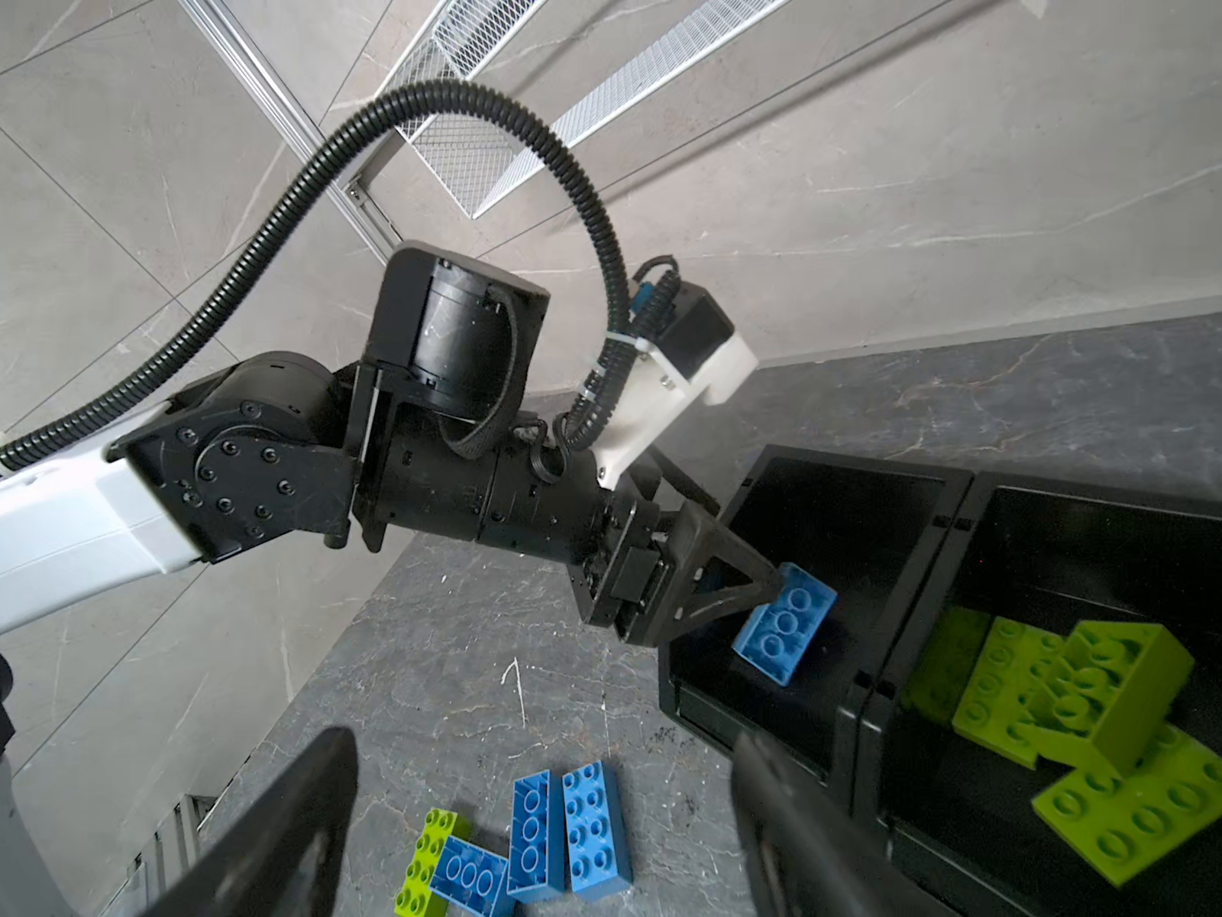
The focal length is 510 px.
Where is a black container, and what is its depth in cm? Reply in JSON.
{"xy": [1052, 555], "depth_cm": 25.4}
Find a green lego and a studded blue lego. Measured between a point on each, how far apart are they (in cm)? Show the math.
Green lego: pixel (1113, 682), depth ≈ 22.1 cm
Studded blue lego: pixel (772, 641), depth ≈ 31.0 cm
Offset across the image ≈ 10.9 cm
Depth offset = 31.0 - 22.1 = 8.9 cm
Total distance = √(offset across the image² + depth offset²) = √(10.9² + 8.9²) = 14.1 cm
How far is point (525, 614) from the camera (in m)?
0.523
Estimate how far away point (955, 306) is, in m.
0.438
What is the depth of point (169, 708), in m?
0.673
